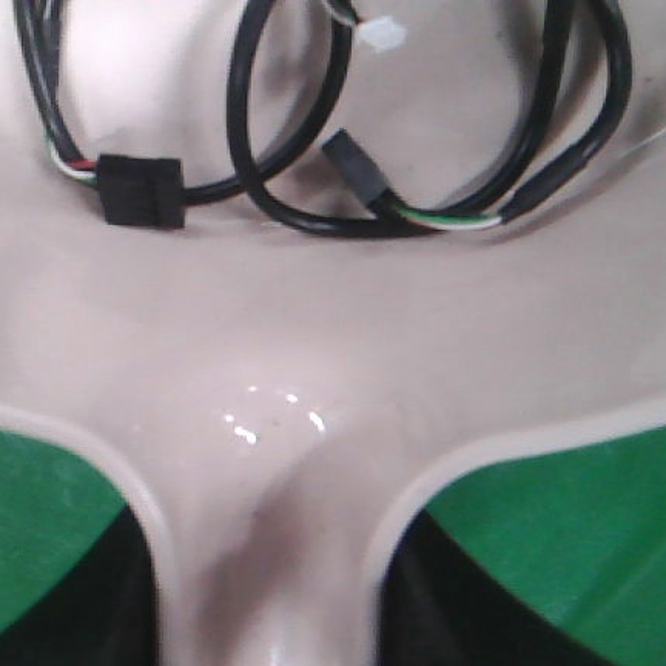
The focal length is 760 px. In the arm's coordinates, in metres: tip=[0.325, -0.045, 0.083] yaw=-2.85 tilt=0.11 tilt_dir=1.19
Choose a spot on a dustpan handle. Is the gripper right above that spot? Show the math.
Dustpan handle: pixel (262, 618)
Where the gripper would land: (268, 526)
Error right in the image: about 0.001 m
Error up in the image: about 0.006 m, ignoring height (the point only appears below the landing spot because of the viewpoint)
Image right, in the arm's axes = (cos(yaw), sin(yaw)) = (cos(-2.85), sin(-2.85)) = (-0.958, -0.287)
Image up, in the arm's axes = (-sin(yaw), cos(yaw)) = (0.287, -0.958)
Move = error right * image right + error up * image up = 0.001 * (-0.958, -0.287) + 0.006 * (0.287, -0.958) = (0.001, -0.006) m
New position = tip + move = (0.325, -0.045) + (0.001, -0.006) = (0.326, -0.051) m
Distance to move = sqrt(0.001^2 + (-0.006)^2) = 0.006 m
Lined up (within 0.02 m)? 0.006 < 0.02, so yes
